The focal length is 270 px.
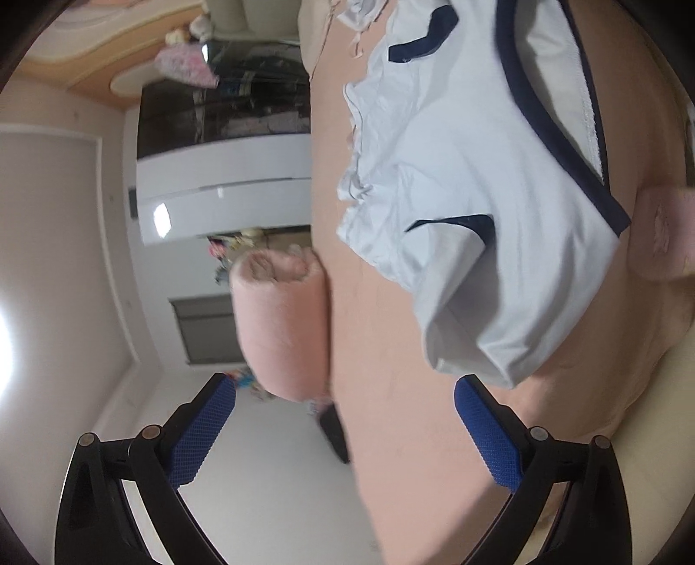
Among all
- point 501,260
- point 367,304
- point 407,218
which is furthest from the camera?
point 367,304

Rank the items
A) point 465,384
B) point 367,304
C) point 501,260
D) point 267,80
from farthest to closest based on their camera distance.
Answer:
point 267,80 > point 367,304 > point 501,260 > point 465,384

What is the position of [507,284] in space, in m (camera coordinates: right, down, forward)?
(0.092, -0.007, 0.131)

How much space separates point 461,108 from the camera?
0.412ft

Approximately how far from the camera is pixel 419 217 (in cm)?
23.2

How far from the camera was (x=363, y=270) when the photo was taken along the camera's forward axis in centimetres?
53.5

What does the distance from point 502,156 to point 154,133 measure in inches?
104.18

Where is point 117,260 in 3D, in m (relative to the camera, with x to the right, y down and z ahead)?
(-2.401, -0.395, 2.041)

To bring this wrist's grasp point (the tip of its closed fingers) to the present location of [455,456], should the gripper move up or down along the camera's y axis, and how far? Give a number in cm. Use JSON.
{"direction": "down", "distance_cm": 12.9}

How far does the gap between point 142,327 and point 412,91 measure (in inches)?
135.52

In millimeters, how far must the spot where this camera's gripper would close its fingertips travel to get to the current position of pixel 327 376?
1057

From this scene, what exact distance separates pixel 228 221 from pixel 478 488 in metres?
2.273

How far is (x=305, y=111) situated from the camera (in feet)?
5.945

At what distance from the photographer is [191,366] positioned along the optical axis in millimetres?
2978

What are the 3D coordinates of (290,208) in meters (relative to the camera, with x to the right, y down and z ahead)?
(-0.443, -0.736, 2.084)

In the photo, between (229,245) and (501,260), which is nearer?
(501,260)

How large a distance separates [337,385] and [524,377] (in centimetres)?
95.6

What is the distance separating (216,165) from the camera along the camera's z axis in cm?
180.1

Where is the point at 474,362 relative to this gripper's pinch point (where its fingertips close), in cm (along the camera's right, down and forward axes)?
(7.8, 0.4, 1.4)

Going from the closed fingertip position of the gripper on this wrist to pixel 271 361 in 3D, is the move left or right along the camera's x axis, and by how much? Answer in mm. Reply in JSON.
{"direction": "left", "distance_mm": 296}

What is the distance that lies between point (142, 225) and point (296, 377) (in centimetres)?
201.7

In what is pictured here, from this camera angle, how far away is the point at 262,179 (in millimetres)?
1930

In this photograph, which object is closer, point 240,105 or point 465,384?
point 465,384

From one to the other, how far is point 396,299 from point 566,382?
275mm

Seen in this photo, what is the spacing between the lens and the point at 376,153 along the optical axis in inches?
14.08

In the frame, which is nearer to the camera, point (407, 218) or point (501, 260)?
point (501, 260)

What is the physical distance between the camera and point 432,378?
27.9 centimetres
